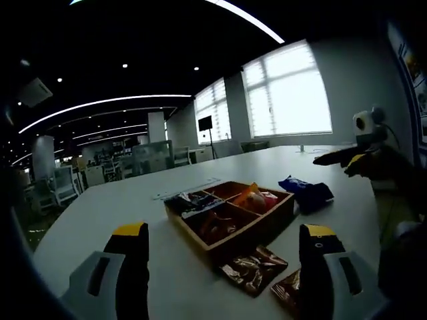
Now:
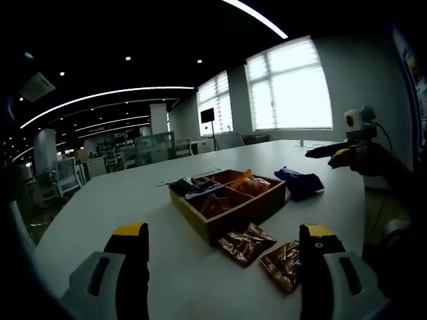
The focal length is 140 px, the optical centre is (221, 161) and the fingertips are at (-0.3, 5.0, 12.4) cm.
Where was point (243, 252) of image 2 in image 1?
[251, 281]
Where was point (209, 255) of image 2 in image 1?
[213, 283]
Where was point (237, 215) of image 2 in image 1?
[242, 237]
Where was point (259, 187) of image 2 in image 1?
[266, 203]
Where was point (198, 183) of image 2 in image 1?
[196, 198]
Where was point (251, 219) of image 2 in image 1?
[259, 240]
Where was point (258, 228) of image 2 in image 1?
[266, 250]
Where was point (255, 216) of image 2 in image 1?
[263, 237]
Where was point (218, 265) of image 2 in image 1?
[223, 294]
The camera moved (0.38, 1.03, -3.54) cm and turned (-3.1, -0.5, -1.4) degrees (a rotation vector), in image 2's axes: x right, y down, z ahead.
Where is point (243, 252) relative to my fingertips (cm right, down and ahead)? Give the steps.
In image 1: (251, 281)
Lens distortion: too large to triangulate
Estimated depth ≈ 15.4 cm
Right of the camera ≈ 2.8 cm
Down from the camera ≈ 12.0 cm
Offset = (right, down, depth) − fingertips = (2.8, 12.0, 15.4) − (-0.3, 5.0, 12.4) = (3.1, 7.0, 3.0) cm
Between the fingers? no
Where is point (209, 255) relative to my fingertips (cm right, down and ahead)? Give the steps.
In image 1: (213, 283)
Lens distortion: too large to triangulate
Estimated depth ≈ 16.8 cm
Right of the camera ≈ -1.8 cm
Down from the camera ≈ 13.5 cm
Offset = (right, down, depth) − fingertips = (-1.8, 13.5, 16.8) − (-0.3, 5.0, 12.4) = (-1.5, 8.5, 4.4) cm
Between the fingers? no
